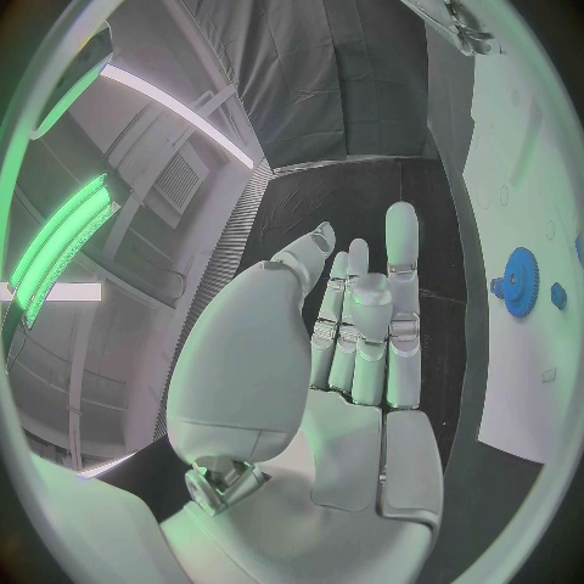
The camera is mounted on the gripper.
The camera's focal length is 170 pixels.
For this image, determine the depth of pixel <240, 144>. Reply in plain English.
Looks like 177 centimetres.
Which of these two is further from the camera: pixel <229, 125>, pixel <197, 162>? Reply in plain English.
Pixel <229, 125> is farther.
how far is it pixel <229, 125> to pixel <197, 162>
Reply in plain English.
Estimated: 71 centimetres.
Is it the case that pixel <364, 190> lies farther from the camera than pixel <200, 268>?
No
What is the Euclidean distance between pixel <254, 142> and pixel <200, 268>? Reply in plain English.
The distance is about 155 centimetres.
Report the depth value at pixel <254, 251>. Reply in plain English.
The depth is 121 centimetres.
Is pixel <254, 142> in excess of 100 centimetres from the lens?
Yes
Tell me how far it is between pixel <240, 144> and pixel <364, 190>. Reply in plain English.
The distance is about 177 centimetres.
